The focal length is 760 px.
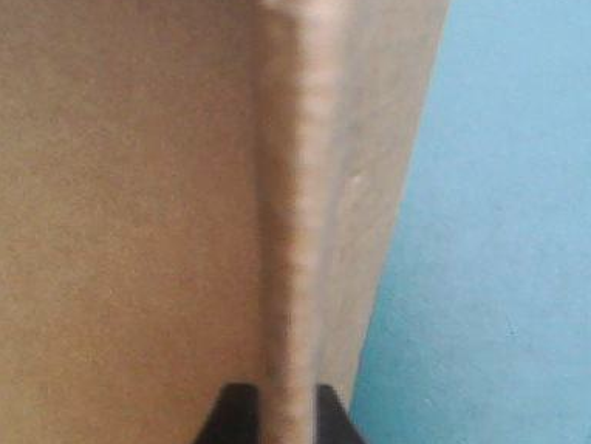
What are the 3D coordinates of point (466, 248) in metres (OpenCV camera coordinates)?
(0.077, 0.012, 0.349)

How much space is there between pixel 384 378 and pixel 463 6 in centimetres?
17.9

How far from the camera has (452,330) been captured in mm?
342

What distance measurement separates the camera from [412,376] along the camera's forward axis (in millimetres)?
340

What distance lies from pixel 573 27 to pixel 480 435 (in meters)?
0.192

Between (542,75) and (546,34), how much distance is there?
0.020 metres

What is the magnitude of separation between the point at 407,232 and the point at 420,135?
0.153 feet

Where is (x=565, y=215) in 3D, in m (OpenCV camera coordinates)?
(0.120, -0.003, 0.348)

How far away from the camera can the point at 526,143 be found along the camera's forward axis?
13.99 inches

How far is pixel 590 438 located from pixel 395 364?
86 millimetres

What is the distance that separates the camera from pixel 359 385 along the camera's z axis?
0.342 m

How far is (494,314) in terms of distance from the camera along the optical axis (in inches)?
13.47

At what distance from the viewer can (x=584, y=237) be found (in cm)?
34.5

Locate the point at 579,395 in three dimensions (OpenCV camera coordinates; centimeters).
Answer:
(12.2, 7.4, 33.3)

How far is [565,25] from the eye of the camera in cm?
36.5

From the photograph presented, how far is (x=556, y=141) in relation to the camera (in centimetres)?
35.4

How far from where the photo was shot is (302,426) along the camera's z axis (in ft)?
0.336

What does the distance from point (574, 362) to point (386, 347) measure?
0.264 feet
